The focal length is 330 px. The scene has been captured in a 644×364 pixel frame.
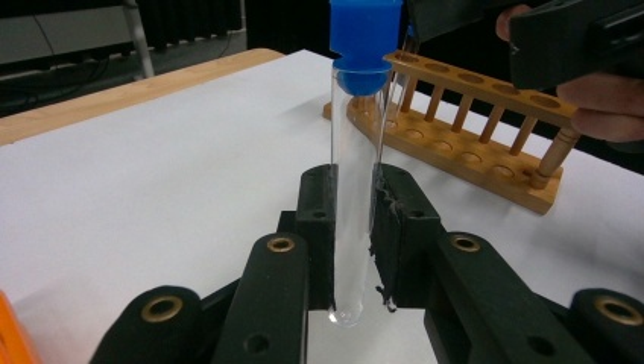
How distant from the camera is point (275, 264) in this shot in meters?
0.07

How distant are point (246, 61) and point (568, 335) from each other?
56.1cm

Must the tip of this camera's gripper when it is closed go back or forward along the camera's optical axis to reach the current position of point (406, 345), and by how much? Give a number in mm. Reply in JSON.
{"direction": "forward", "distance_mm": 75}

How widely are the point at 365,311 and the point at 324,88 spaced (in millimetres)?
313

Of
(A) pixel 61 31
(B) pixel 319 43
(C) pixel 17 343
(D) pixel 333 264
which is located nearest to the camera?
(D) pixel 333 264

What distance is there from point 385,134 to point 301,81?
16.8cm

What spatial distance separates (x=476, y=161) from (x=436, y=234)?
0.27 m

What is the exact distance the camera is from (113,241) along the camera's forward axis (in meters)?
0.22

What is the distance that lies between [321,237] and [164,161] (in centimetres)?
25.7

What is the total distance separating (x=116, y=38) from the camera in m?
1.50

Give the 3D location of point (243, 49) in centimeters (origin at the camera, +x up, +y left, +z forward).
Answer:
(89.5, 52.5, 220.5)

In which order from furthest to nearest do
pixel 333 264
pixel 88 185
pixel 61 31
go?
pixel 61 31, pixel 88 185, pixel 333 264

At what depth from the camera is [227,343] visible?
49 millimetres

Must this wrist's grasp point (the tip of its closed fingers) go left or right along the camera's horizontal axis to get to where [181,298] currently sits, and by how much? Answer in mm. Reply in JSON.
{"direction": "left", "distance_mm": 36}

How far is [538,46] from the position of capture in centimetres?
9.5

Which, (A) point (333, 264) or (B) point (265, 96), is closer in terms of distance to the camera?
(A) point (333, 264)

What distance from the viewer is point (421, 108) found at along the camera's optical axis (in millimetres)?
411

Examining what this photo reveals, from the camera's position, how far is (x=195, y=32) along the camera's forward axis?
2.17 m

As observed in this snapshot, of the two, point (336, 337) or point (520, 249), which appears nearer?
point (336, 337)

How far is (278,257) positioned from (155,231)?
0.20 metres

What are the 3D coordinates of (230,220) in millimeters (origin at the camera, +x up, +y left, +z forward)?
(-29, 69, 247)

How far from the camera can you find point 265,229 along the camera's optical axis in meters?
0.24

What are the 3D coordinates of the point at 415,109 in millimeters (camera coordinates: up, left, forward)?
(84, -108, 381)

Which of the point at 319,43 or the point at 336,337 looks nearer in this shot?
the point at 336,337

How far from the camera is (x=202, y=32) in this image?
7.284 ft

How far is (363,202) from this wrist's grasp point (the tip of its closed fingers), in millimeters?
32

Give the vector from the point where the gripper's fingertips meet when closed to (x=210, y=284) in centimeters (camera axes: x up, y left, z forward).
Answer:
(-5.6, 8.0, 9.3)
